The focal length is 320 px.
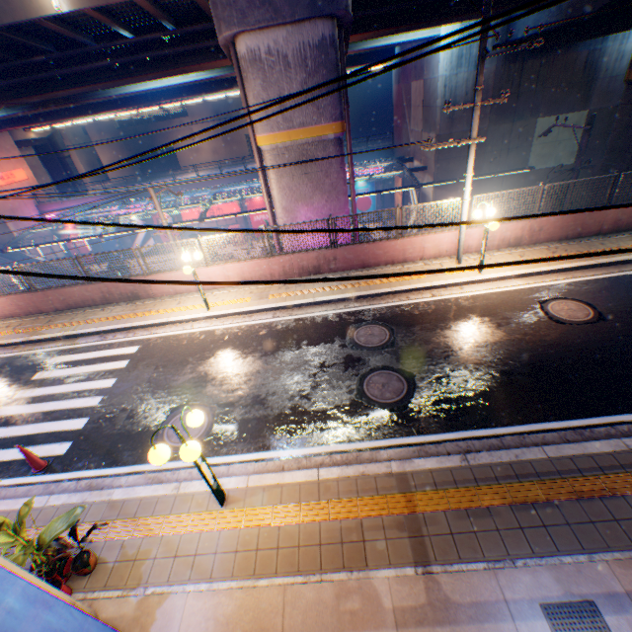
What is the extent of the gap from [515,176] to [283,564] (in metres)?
25.4

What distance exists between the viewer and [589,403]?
261 inches

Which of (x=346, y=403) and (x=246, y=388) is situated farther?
(x=246, y=388)

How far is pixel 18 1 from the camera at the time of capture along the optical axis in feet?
32.7

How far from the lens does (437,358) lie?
27.3 feet

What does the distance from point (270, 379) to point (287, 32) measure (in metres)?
10.7

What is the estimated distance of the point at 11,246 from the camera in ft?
74.0

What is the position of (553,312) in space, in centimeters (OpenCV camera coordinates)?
(690, -10, 919)

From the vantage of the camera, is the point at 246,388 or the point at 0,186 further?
the point at 0,186

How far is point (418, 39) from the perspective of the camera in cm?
1752

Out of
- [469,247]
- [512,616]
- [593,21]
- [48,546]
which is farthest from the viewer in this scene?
[593,21]

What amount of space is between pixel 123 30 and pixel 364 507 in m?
17.8

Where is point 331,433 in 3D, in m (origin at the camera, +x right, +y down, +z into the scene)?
(0.34, 2.57, 6.95)

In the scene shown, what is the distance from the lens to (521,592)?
424 centimetres

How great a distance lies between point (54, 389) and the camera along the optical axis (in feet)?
31.6

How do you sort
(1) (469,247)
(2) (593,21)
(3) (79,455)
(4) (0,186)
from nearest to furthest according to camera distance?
(3) (79,455) → (1) (469,247) → (2) (593,21) → (4) (0,186)

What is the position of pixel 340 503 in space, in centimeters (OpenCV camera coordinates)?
(42, 326, 551)

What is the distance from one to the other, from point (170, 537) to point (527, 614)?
213 inches

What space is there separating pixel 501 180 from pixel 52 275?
83.9 feet

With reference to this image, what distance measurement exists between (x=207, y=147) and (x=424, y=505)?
5568cm

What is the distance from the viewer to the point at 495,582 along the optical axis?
14.3 ft

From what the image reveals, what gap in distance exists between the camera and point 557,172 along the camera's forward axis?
13008 mm

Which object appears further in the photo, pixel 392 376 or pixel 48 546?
pixel 392 376
